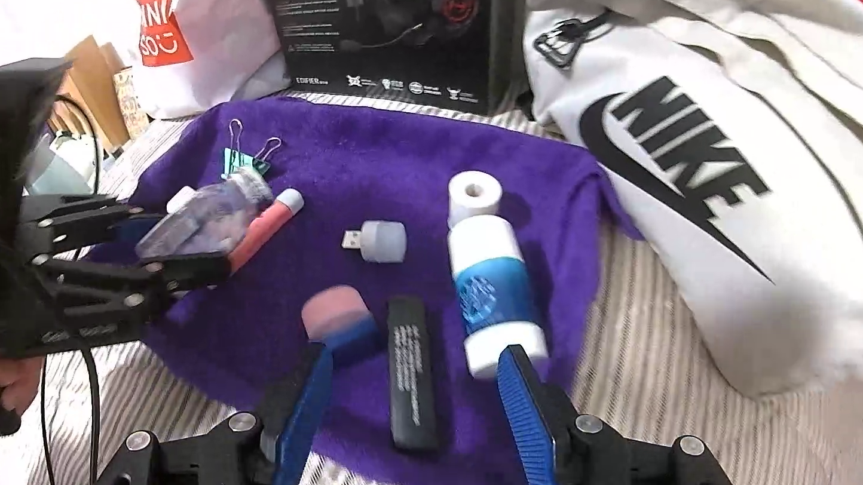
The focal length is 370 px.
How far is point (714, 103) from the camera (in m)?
0.120
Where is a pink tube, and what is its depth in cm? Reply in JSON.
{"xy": [268, 225], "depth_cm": 22.7}
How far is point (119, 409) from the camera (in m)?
0.172
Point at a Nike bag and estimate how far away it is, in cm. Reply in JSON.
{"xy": [707, 138], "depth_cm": 12.6}
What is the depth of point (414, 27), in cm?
24.7
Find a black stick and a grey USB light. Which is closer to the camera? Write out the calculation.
Black stick: at (412, 377), depth ≈ 16.4 cm
Grey USB light: at (379, 240), depth ≈ 19.9 cm
Compare the depths: 16.4 < 19.9
Closer to the camera: black stick
